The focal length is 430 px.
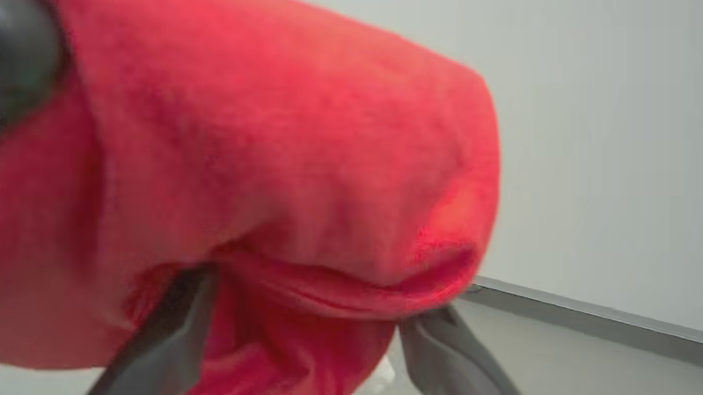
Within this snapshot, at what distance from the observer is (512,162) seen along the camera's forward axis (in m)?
0.625

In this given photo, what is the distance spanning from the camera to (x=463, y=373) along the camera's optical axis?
0.078 metres

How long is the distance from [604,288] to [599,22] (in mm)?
350

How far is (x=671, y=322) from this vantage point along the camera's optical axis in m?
0.616

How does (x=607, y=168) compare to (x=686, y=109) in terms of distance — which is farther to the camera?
(x=607, y=168)

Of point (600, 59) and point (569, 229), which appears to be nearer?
point (600, 59)

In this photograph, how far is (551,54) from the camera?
54.7 cm

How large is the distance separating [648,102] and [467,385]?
1.821 ft

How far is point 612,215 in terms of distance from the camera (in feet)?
1.948

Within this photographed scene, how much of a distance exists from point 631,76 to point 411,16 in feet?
0.859

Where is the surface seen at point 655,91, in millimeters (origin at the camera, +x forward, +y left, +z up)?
(515, -321, 111)

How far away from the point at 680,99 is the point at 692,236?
0.167 metres

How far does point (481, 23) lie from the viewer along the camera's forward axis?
56.7 cm

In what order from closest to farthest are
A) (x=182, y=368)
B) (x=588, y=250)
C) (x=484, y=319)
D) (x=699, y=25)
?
(x=182, y=368) < (x=699, y=25) < (x=588, y=250) < (x=484, y=319)

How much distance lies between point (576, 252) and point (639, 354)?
19.5 centimetres

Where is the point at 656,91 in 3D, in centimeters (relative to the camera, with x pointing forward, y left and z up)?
(51.4, -32.3, 11.2)

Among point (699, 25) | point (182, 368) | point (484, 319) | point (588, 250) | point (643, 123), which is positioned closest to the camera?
point (182, 368)

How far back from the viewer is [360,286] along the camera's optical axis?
8.9cm

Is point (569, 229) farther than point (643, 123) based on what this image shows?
Yes

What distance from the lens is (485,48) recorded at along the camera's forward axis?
57.8 centimetres

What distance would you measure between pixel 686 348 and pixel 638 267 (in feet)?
0.617

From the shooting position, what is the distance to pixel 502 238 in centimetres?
68.5

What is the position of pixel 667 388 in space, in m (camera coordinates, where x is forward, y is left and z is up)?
(0.621, -0.426, -0.260)
